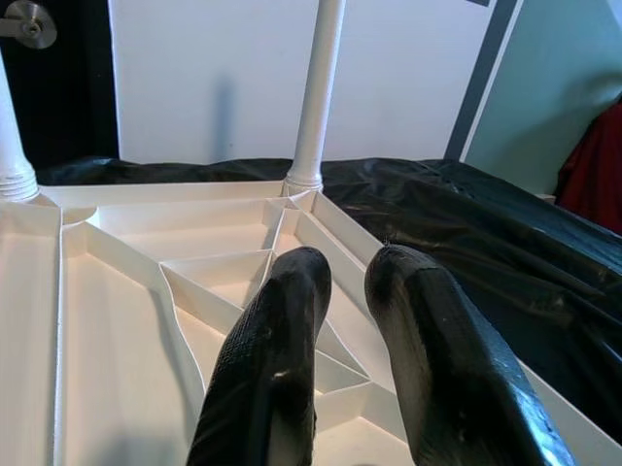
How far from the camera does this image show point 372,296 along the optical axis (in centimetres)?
9.4

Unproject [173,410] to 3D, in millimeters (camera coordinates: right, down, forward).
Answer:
(-81, 101, 225)

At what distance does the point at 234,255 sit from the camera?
0.342m

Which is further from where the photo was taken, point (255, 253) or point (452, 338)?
point (255, 253)

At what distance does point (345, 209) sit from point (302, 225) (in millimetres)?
110

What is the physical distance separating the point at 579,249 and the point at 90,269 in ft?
2.063

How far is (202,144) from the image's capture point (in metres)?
0.654

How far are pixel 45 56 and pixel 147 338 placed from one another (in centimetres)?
45.9

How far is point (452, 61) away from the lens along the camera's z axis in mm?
852

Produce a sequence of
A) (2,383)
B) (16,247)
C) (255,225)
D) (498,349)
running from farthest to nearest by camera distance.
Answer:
1. (255,225)
2. (16,247)
3. (2,383)
4. (498,349)

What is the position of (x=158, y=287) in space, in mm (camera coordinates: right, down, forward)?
(-120, 42, 302)

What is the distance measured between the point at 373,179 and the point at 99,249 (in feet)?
1.508

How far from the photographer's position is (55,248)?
1.064 ft

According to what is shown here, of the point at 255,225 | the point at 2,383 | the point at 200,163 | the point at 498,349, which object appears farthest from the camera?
the point at 200,163

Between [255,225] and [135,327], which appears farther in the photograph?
[255,225]

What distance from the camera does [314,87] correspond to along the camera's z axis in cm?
46.9

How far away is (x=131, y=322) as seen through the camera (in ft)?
0.899

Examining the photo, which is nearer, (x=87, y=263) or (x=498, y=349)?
(x=498, y=349)

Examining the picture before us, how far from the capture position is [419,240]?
523mm

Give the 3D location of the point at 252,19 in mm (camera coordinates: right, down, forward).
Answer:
(-97, -329, 605)

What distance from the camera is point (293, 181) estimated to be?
0.521 meters

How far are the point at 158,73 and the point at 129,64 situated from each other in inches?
1.57

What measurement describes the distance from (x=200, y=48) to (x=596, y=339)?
2.059 feet
